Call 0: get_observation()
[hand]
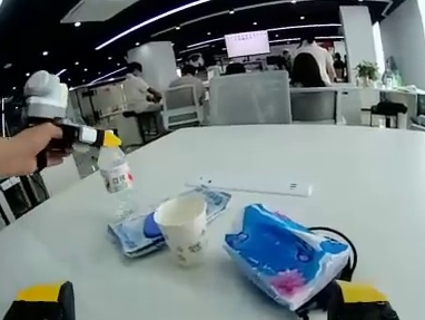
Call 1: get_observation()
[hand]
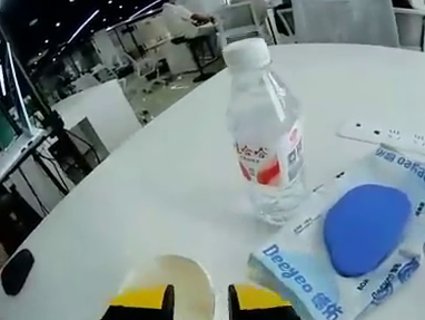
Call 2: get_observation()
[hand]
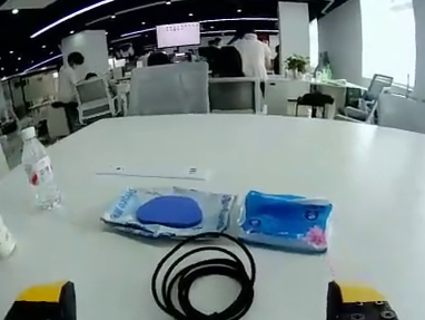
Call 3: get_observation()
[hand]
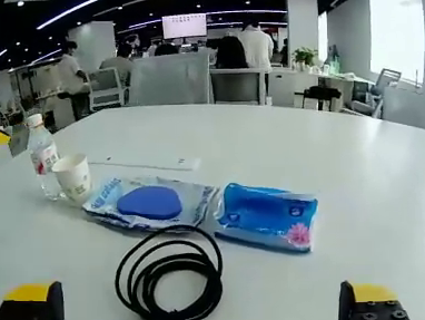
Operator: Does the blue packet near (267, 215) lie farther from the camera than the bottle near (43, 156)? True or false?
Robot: false
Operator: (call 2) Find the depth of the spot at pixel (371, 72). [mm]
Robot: 3006 mm
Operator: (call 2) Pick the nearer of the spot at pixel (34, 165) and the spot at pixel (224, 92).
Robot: the spot at pixel (34, 165)
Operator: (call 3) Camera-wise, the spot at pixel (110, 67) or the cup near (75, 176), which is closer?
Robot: the cup near (75, 176)
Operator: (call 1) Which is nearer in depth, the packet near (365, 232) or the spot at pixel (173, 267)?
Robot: the spot at pixel (173, 267)
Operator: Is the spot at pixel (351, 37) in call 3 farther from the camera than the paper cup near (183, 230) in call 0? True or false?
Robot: true
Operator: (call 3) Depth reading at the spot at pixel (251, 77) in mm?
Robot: 1735 mm
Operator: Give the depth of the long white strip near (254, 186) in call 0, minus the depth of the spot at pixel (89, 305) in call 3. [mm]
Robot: 322 mm
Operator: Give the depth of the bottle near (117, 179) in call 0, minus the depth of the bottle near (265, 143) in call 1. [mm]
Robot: 234 mm
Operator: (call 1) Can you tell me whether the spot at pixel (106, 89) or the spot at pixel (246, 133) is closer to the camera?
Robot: the spot at pixel (246, 133)
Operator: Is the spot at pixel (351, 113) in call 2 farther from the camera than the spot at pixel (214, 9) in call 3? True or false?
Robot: false
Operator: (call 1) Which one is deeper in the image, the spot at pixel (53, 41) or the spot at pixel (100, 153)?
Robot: the spot at pixel (53, 41)
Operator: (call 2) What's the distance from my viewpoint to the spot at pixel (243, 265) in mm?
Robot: 282 mm
